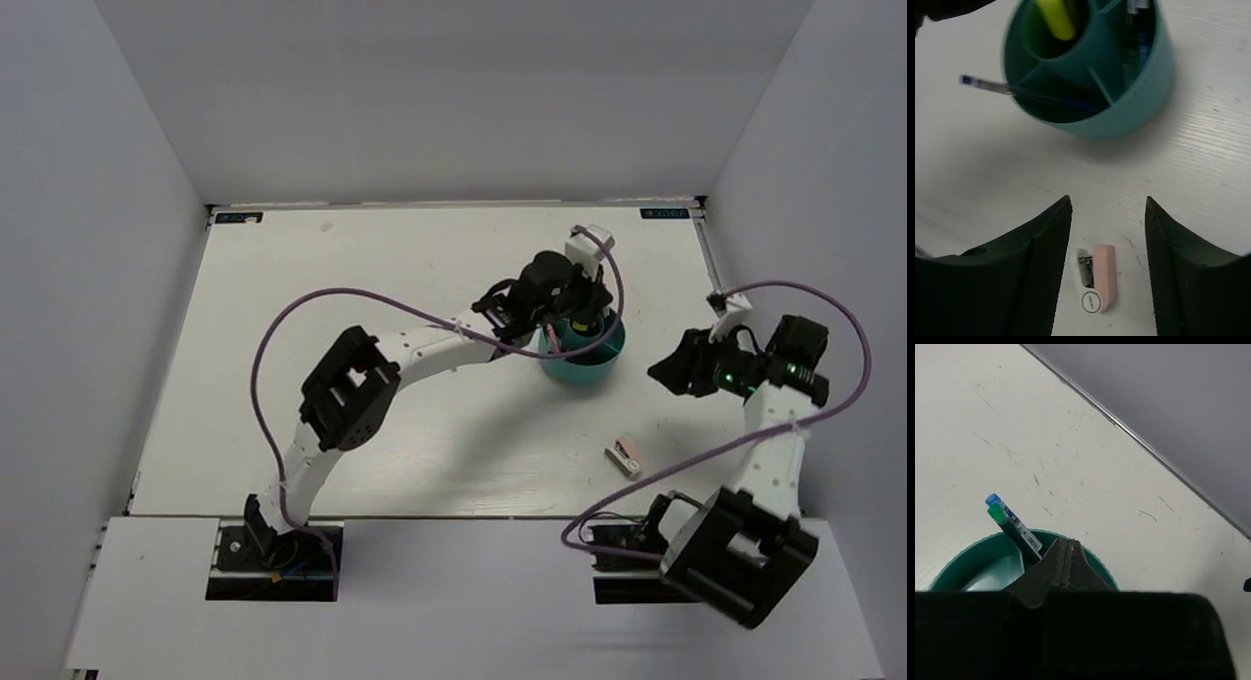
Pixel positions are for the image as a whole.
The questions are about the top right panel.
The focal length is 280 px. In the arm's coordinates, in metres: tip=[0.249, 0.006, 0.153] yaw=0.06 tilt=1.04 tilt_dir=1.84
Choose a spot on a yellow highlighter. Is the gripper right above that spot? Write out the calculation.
Yellow highlighter: pixel (1056, 17)
Where the gripper would land: (1159, 203)
Gap right in the picture ~ -0.052 m
Gap up in the picture ~ 0.136 m
Picture right, in the arm's axes = (cos(yaw), sin(yaw)) = (cos(0.06), sin(0.06)) = (0.998, 0.060)
Picture up, in the arm's axes = (-sin(yaw), cos(yaw)) = (-0.060, 0.998)
Move = gap right * picture right + gap up * picture up = -0.052 * (0.998, 0.060) + 0.136 * (-0.060, 0.998) = (-0.060, 0.133) m
Goal = tip + move = (0.249, 0.006) + (-0.060, 0.133) = (0.189, 0.139) m
Length of the move = sqrt((-0.060)**2 + 0.133**2) = 0.146 m
Lined up (within 0.02 m)? 0.146 >= 0.02, so no
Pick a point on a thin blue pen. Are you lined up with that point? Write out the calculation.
Thin blue pen: pixel (1021, 90)
Where the gripper would land: (1159, 203)
Gap right in the picture ~ -0.103 m
Gap up in the picture ~ 0.097 m
Picture right, in the arm's axes = (cos(yaw), sin(yaw)) = (cos(0.06), sin(0.06)) = (0.998, 0.060)
Picture up, in the arm's axes = (-sin(yaw), cos(yaw)) = (-0.060, 0.998)
Move = gap right * picture right + gap up * picture up = -0.103 * (0.998, 0.060) + 0.097 * (-0.060, 0.998) = (-0.109, 0.091) m
Goal = tip + move = (0.249, 0.006) + (-0.109, 0.091) = (0.140, 0.097) m
Length of the move = sqrt((-0.109)**2 + 0.091**2) = 0.142 m
Lined up (within 0.02 m)? 0.142 >= 0.02, so no
